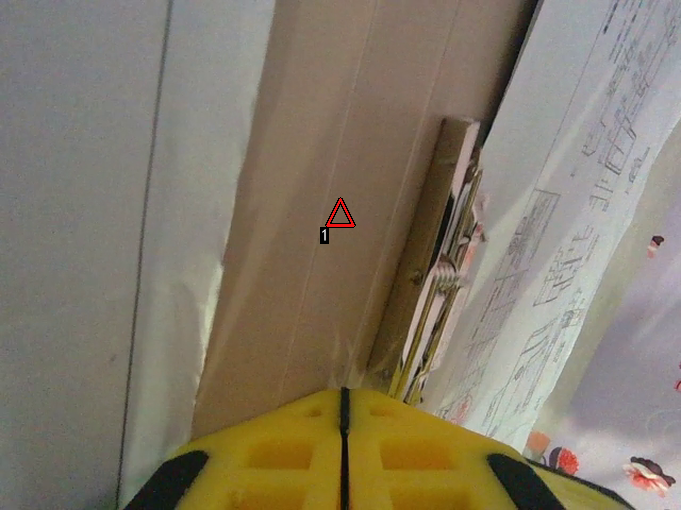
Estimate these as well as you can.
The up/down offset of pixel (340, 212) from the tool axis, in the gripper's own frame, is 4 centimeters up.
